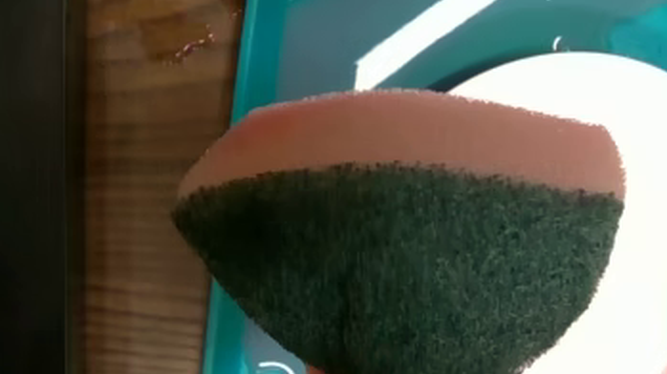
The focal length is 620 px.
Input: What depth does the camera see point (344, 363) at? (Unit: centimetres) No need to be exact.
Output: It's roughly 8 cm from the lens.
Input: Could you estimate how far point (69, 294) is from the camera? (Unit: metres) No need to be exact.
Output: Point (69, 294) sits about 0.23 m away.
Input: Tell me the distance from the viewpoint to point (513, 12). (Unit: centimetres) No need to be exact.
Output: I'd estimate 24 cm.
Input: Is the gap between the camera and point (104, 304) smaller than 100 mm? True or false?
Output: False.
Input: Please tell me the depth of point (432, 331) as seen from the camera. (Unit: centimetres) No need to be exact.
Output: It's 8 cm away.
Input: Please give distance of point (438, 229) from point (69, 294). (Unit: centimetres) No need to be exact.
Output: 19 cm or so.
